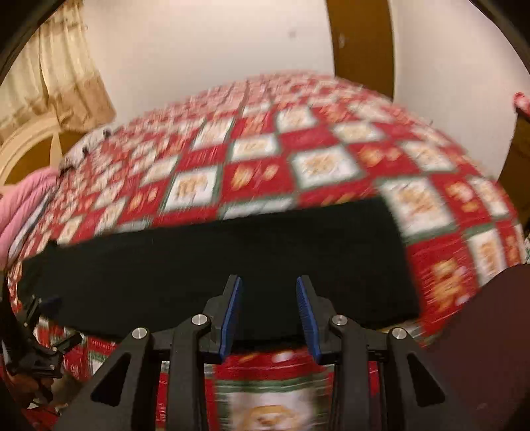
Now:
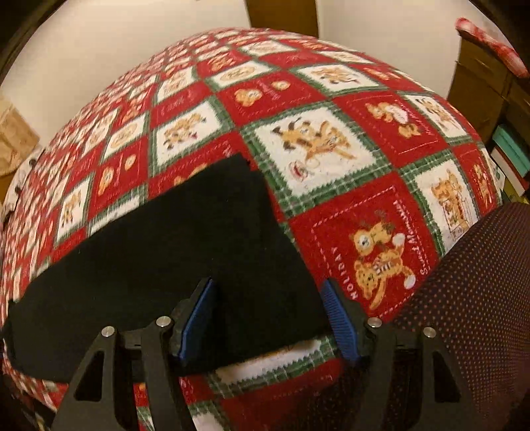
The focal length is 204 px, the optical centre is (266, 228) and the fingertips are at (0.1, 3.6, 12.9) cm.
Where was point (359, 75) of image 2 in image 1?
[442, 158]
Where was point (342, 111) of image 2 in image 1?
[432, 185]
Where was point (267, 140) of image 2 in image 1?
[391, 194]
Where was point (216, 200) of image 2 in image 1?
[362, 225]
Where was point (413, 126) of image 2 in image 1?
[473, 203]
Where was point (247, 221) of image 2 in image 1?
[380, 244]
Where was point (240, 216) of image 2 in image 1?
[376, 239]
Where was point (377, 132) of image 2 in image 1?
[452, 204]
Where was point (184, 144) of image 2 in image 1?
[326, 176]
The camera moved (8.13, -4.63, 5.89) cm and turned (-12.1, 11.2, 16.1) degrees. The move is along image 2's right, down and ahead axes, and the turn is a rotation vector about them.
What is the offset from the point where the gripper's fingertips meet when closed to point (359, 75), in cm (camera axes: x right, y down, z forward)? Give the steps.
Match in image 1: (442, 158)
Lens distortion: too large to triangulate
Estimated depth ≈ 18.4 cm
Right of the camera ≈ 11.8 cm
Down from the camera ≈ -19.4 cm
Offset = (right, down, depth) − fingertips = (11.8, -19.4, 18.4) − (0.1, 3.6, 12.9) = (11.7, -23.0, 5.5) cm
If I closed now, would that point be between the fingertips? no
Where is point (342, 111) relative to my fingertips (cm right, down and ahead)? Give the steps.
Match in image 1: (432, 185)
Lens distortion: too large to triangulate
Estimated depth ≈ 15.5 cm
Right of the camera ≈ 6.9 cm
Down from the camera ≈ -10.7 cm
Offset = (right, down, depth) − fingertips = (6.9, -10.7, 15.5) − (0.1, 3.6, 12.9) = (6.8, -14.3, 2.6) cm
If I closed now, would that point be between the fingertips? no
